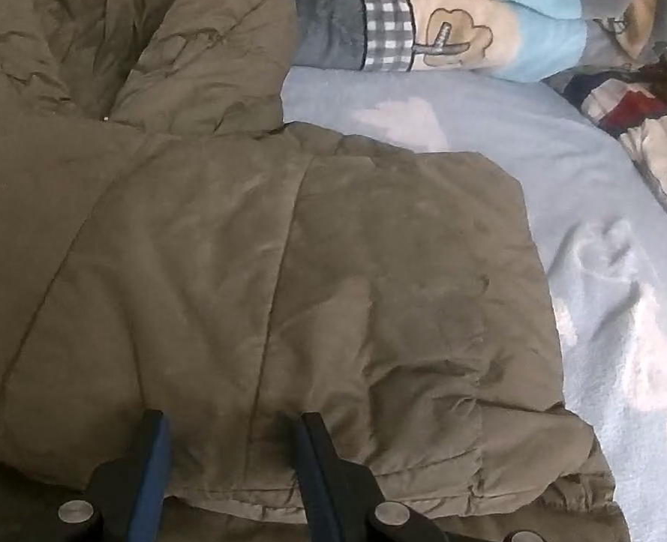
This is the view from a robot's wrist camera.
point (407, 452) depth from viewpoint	123 mm
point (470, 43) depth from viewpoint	453 mm
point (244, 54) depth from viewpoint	272 mm
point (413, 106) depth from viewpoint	431 mm
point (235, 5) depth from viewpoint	261 mm
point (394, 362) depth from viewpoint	133 mm
